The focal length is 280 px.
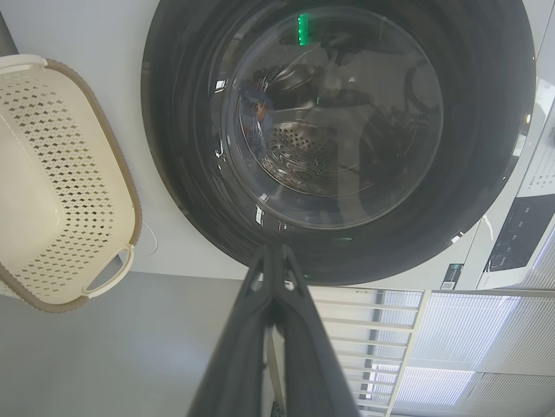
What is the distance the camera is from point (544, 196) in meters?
0.376

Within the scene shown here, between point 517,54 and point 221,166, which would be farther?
point 221,166

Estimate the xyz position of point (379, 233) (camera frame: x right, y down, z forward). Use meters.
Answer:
(0.148, 0.037, 0.409)

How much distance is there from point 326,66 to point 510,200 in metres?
0.315

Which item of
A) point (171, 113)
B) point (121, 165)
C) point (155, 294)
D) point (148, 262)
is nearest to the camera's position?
point (171, 113)

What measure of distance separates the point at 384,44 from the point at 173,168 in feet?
1.021

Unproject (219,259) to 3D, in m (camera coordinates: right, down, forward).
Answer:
(-0.109, 0.096, 0.536)

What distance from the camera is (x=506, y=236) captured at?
0.417m

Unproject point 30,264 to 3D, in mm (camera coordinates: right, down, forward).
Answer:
(-368, 84, 415)

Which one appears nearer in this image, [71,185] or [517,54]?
[517,54]

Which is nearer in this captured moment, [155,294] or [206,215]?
[206,215]

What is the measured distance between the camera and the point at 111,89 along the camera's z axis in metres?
0.385

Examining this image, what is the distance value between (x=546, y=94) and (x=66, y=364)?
0.806m

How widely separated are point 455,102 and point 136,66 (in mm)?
396

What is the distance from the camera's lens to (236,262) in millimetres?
533

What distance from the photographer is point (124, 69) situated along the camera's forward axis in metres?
0.366

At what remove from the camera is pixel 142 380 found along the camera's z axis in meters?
0.688

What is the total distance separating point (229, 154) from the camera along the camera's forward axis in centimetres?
40.6

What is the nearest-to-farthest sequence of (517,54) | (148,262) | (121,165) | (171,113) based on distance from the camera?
(517,54) < (171,113) < (121,165) < (148,262)

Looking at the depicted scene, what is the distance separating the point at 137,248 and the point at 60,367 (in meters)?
0.230

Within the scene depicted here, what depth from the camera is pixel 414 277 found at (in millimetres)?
484

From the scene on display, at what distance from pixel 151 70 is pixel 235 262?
0.341 m

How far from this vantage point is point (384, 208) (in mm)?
401
